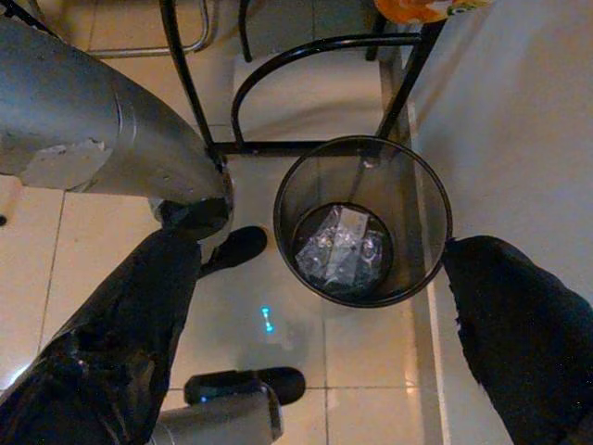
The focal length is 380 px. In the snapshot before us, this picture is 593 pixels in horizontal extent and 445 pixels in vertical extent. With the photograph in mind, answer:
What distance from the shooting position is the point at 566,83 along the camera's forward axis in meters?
0.345

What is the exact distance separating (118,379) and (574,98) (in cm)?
41.5

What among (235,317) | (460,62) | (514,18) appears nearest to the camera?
(514,18)

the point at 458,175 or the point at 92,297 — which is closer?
the point at 92,297

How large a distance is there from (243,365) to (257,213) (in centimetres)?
28.1

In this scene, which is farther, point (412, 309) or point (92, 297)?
point (412, 309)

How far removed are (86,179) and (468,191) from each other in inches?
19.31

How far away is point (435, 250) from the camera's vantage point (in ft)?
1.978

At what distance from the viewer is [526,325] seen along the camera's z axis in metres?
0.070

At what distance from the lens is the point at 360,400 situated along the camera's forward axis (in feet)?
2.124

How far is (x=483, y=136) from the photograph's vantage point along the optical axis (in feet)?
1.633

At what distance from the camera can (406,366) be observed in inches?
25.62

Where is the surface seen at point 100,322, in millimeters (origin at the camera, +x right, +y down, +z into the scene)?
(-32, 17, 63)

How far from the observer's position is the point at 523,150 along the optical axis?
41.3 cm

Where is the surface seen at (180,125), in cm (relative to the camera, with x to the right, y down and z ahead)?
(-9.3, -7.9, 30.9)

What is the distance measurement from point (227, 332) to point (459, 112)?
0.536m

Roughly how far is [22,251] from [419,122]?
2.615 feet

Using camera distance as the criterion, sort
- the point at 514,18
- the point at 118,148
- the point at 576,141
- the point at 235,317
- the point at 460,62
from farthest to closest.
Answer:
the point at 235,317, the point at 460,62, the point at 514,18, the point at 576,141, the point at 118,148

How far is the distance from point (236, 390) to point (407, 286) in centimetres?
33.3

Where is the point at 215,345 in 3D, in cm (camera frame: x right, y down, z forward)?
(-14.1, 22.4, 68.1)

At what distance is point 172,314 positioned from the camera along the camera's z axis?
0.255 ft

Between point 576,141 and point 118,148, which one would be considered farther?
point 576,141

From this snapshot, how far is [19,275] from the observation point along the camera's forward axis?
702mm
